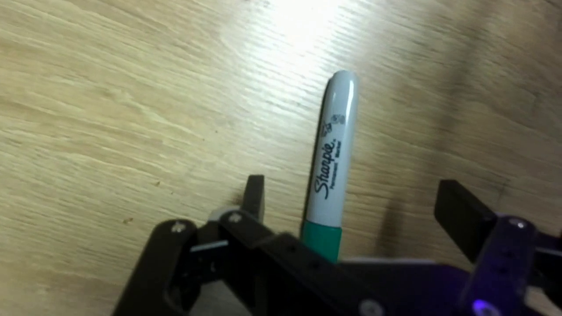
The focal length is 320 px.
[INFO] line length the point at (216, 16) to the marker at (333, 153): 10.4 centimeters
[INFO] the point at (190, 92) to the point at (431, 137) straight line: 15.0 centimeters
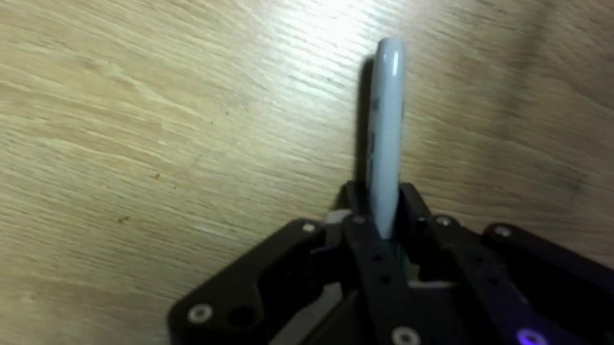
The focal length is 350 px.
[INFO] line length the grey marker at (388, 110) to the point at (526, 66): 8.5 centimeters
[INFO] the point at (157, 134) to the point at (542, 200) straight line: 19.8 centimeters
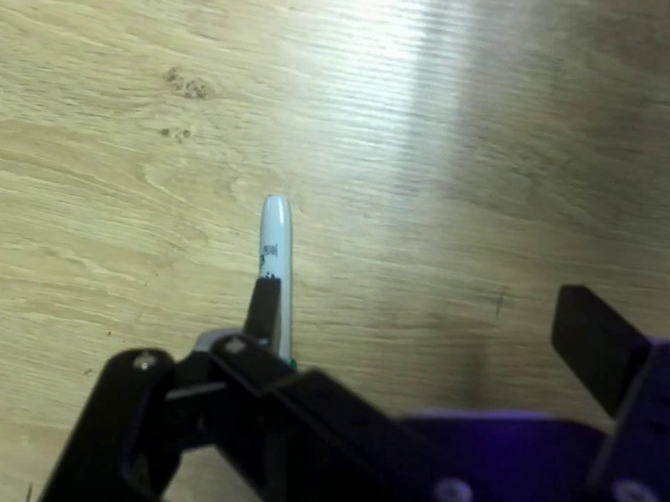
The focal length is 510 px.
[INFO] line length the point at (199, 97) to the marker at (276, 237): 8.9 centimeters
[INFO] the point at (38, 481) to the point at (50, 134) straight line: 20.1 centimeters
